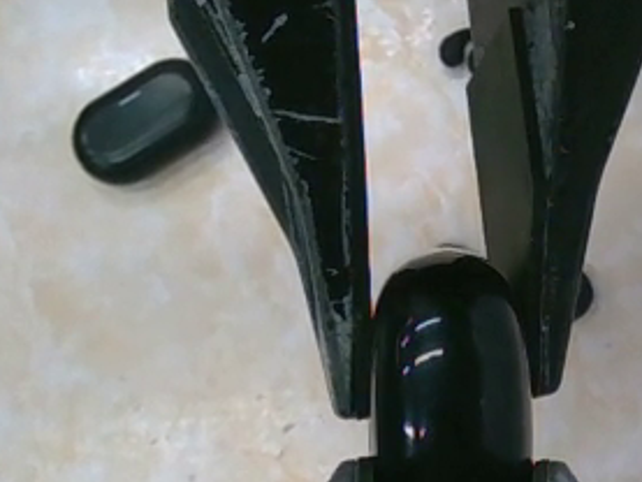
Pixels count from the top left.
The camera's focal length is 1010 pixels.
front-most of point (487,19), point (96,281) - point (487,19)
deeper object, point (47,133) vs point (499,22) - point (47,133)
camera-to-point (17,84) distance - 48 centimeters
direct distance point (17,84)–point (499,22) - 36 centimeters
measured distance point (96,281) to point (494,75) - 33 centimeters
